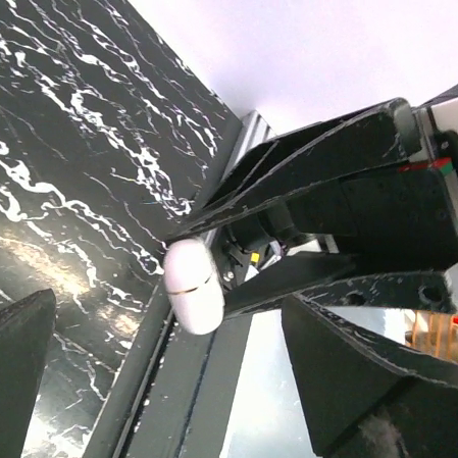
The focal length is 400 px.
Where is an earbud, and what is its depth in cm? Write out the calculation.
Location: (192, 281)
Opposite edges: (180, 241), (207, 332)
Size in the image = √((207 - 180)² + (332 - 241)²) = 95 px
Real size ≈ 4.6 cm
Distance from the camera = focal length × real size / size in the image = 400 × 4.6 / 95 = 19.4 cm
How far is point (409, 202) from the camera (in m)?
0.167
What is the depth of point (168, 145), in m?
0.585
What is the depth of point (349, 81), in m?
0.707
